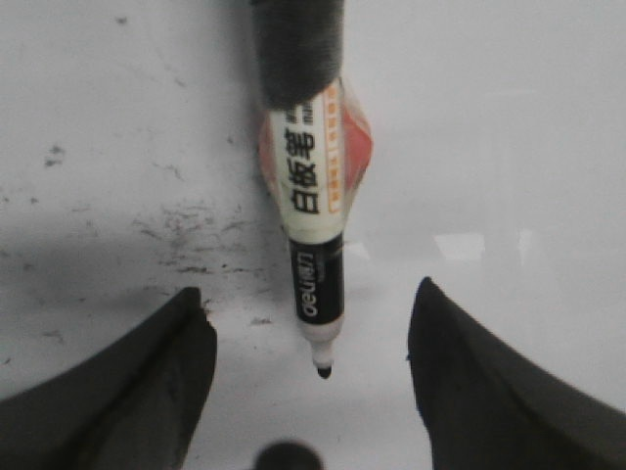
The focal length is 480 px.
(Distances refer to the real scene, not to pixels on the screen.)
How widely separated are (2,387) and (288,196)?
13.9 cm

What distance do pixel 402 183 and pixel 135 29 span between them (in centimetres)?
8.1

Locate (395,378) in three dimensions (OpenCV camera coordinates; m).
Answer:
(0.032, 0.064, 0.188)

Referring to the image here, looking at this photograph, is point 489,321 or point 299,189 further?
point 489,321

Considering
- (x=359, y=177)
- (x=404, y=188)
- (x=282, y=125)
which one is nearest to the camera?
(x=282, y=125)

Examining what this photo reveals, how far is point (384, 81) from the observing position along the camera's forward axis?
4.90 inches

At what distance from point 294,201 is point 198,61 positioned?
4.2 centimetres

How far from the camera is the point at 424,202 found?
0.477 ft

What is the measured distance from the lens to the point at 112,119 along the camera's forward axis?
12.3 centimetres

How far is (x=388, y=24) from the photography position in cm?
11.7

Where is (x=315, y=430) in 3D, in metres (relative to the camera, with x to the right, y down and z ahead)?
(0.001, 0.090, 0.201)

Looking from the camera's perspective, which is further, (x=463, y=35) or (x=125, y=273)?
(x=125, y=273)

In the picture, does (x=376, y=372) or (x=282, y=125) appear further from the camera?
(x=376, y=372)

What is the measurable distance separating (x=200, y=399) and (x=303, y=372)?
0.076 m

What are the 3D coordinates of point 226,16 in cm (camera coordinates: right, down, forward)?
(-2.0, -4.6, 11.3)

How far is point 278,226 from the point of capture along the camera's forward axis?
145mm

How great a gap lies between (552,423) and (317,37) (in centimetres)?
7.3

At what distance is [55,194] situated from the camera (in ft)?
0.438

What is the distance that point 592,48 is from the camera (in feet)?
0.408

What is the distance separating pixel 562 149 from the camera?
13.9 cm

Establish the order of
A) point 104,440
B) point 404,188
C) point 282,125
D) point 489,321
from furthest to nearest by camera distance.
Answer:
point 489,321 → point 404,188 → point 282,125 → point 104,440

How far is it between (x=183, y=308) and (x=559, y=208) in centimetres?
11.7

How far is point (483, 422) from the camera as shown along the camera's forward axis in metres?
0.080
